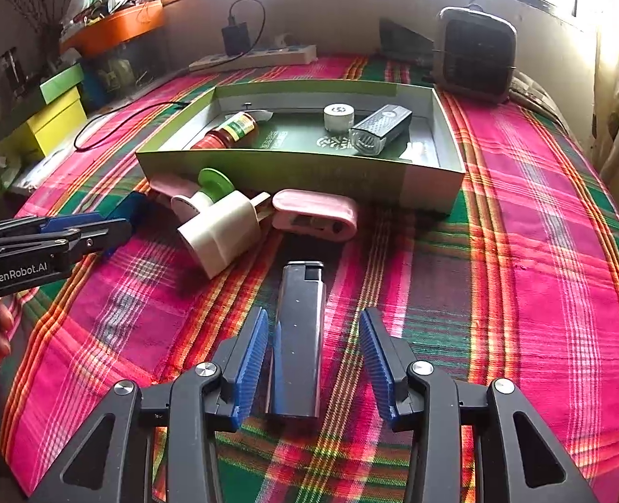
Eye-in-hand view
(1) Camera-to-case at <381, 129> range, in cm? Reply in plain English.
Solution: Maybe 19.6 cm.
(2) Camera-to-lighter at <299, 340> range, in cm? Reply in plain English.
Solution: Maybe 11.7 cm.
(3) Camera-to-charger plug at <221, 232> range, in cm? Reply in plain English.
Solution: Maybe 13.6 cm.
(4) Camera-to-jar at <228, 132> range, in cm? Reply in plain English.
Solution: Maybe 19.8 cm.
(5) Camera-to-small round tin at <339, 117> range, in cm? Reply in plain English.
Solution: Maybe 22.3 cm.
(6) Camera-to-box at <299, 171> range, in cm? Reply in plain English.
Solution: Maybe 17.0 cm.
(7) How much depth separates pixel <522, 273> from pixel <375, 31>, in cm? Reply in plain English.
Solution: Roughly 28.0 cm.
(8) Which has the lower depth value, pixel <205, 377> or the plaid cloth at <542, 258>? Reply in plain English.
Solution: Pixel <205, 377>, I think.
